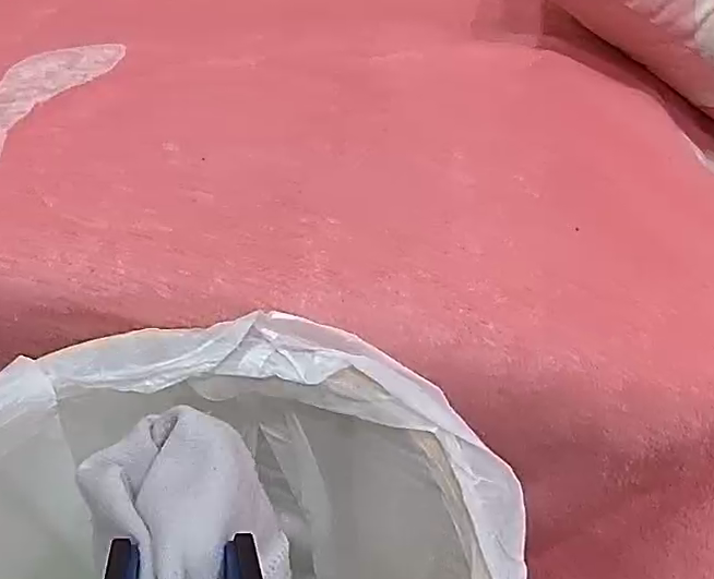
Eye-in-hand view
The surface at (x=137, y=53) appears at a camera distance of 20.9 inches.
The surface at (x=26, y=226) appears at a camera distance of 13.6 inches.
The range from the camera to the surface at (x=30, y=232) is 13.4 inches.
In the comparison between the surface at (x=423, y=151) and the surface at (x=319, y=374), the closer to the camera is the surface at (x=319, y=374).
